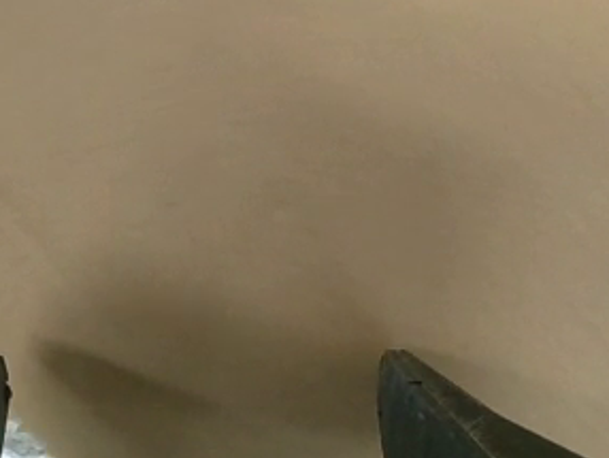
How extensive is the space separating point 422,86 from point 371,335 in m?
0.04

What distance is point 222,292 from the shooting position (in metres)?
0.15

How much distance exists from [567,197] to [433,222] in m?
0.02

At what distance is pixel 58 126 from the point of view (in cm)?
14.6

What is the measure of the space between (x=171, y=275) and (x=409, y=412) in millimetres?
51

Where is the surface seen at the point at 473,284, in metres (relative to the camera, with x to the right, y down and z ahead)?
(0.029, 0.010, 0.146)

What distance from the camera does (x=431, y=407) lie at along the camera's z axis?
0.11 metres

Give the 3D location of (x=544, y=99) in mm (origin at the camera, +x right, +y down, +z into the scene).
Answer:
(39, -21, 141)

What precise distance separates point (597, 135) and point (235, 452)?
0.274 feet

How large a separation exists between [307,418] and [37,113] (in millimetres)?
73

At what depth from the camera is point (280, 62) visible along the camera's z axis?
14.2 centimetres

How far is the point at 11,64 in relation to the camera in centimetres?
14.5

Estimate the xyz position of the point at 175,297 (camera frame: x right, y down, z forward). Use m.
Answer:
(-0.023, 0.012, 0.150)

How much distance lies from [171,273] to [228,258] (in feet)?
0.04

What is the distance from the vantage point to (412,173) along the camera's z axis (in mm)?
144

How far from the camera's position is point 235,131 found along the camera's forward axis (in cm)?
14.4

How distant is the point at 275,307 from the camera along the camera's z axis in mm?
148

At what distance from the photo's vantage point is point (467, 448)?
0.318 ft
